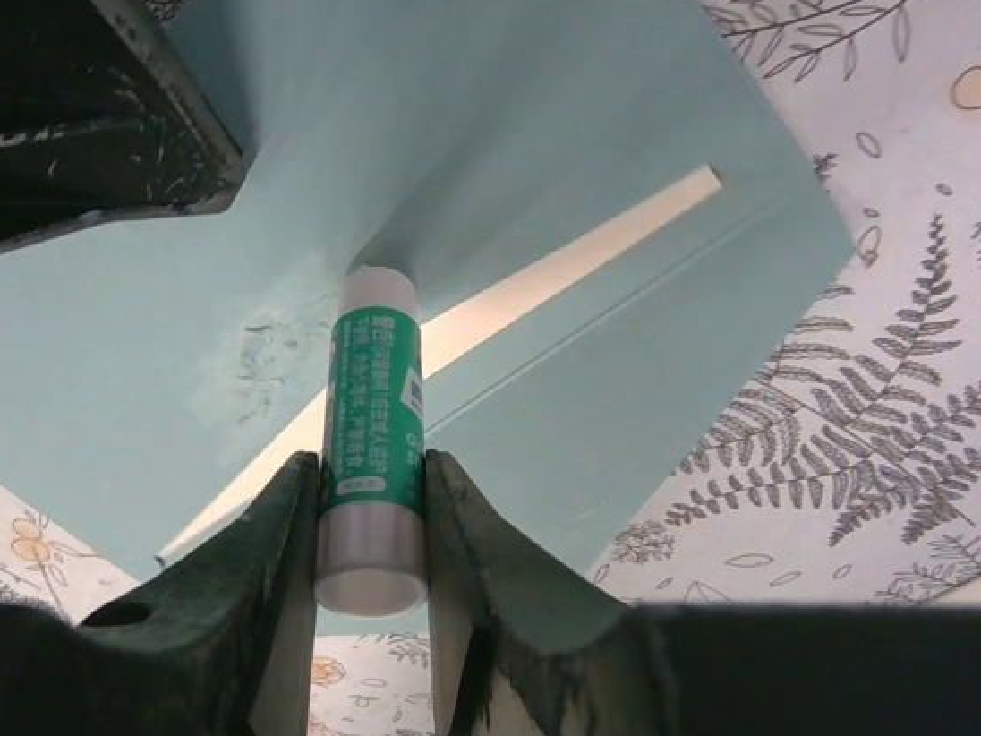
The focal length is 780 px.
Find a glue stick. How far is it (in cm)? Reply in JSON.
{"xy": [371, 530], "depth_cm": 12.6}
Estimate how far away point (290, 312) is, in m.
0.19
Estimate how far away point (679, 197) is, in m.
0.16
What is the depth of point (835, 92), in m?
0.15
